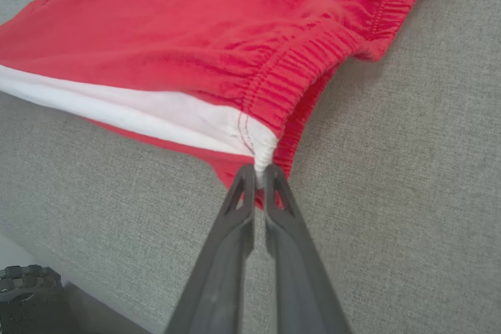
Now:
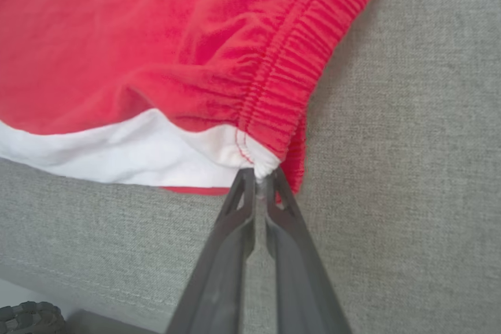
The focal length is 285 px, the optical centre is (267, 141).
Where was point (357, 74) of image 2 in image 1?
[341, 177]
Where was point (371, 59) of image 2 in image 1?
[355, 168]
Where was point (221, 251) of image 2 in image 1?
on the gripper
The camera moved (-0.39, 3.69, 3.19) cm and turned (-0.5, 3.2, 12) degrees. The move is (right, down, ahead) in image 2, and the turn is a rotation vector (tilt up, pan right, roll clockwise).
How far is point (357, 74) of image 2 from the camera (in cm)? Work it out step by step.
Same point in image 1: (341, 177)
Lens distortion: small
Corrected for the turn = (341, 177) rotated by (0.5, -3.2, -12) degrees = (330, 160)
Parallax in y = 160 − 74 = 86 px
Pixels from centre = 160 − 141 = 19 px
Depth = (focal length × move down − pixels from centre × move ahead) / parallax = (285 × 3.69 − 19 × 3.19) / 86 = (1051.65 − 60.61) / 86 = 991.04 / 86 = 11.5 cm
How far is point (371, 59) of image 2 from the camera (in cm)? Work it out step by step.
Same point in image 1: (355, 168)
Lens distortion: small
Corrected for the turn = (355, 168) rotated by (0.5, -3.2, -12) degrees = (341, 148)
Parallax in y = 148 − 59 = 89 px
Pixels from centre = 148 − 141 = 7 px
Depth = (focal length × move down − pixels from centre × move ahead) / parallax = (285 × 3.69 − 7 × 3.19) / 89 = (1051.65 − 22.33) / 89 = 1029.32 / 89 = 11.6 cm
